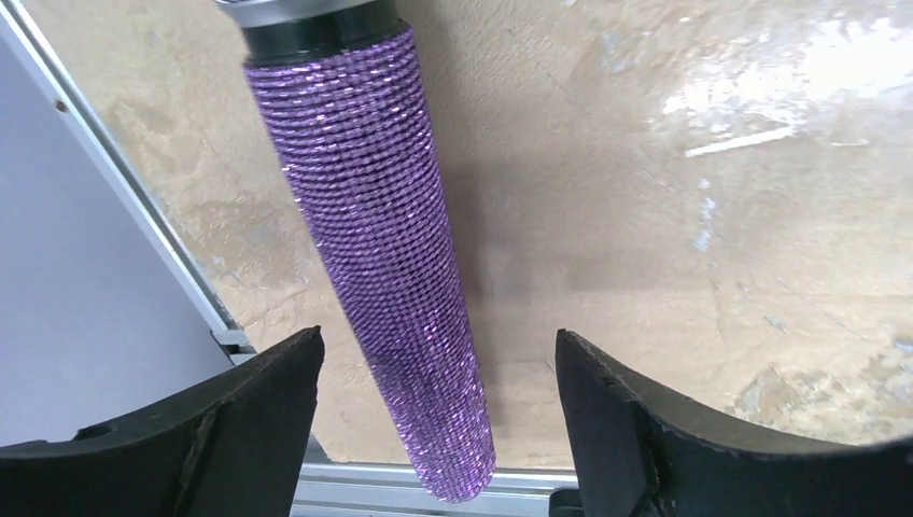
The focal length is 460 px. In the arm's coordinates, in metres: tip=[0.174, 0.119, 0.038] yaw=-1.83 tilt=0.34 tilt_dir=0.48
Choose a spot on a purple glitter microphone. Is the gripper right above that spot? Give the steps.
Purple glitter microphone: pixel (334, 80)
Where the gripper would land: (438, 338)
Offset right in the image ≈ -0.017 m
Offset up in the image ≈ 0.081 m
Image right, in the arm's axes = (cos(yaw), sin(yaw)) = (cos(-1.83), sin(-1.83)) = (-0.256, -0.967)
Image up, in the arm's axes = (-sin(yaw), cos(yaw)) = (0.967, -0.256)
Move = offset right × image right + offset up × image up = -0.017 × (-0.256, -0.967) + 0.081 × (0.967, -0.256) = (0.083, -0.004) m
New position = tip + move = (0.174, 0.119) + (0.083, -0.004) = (0.257, 0.115) m
Distance to move = √(0.083² + (-0.004)²) = 0.083 m
Lined up (within 0.02 m)? 0.083 ≥ 0.02, so no
